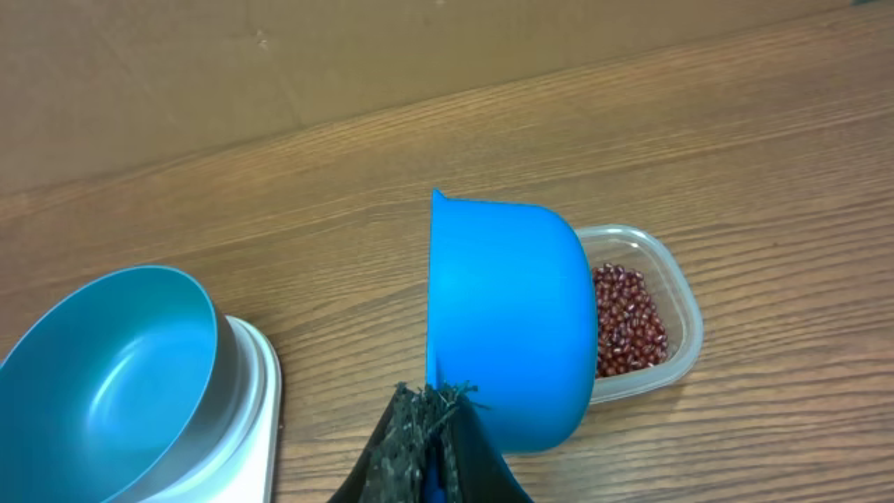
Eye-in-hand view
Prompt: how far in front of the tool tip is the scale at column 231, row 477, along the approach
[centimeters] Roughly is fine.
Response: 15

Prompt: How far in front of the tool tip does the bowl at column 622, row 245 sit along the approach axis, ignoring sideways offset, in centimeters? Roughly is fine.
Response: 23

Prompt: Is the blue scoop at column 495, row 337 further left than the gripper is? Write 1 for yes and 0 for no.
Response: 0

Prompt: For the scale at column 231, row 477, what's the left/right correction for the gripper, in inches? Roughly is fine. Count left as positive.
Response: +6

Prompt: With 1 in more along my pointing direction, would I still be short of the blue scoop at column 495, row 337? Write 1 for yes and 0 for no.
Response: 0

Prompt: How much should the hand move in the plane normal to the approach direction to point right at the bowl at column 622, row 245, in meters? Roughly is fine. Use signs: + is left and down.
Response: -0.13, +0.06

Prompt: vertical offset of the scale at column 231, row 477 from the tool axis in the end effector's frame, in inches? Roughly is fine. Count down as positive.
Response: +8

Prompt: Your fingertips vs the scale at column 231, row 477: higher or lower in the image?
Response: higher

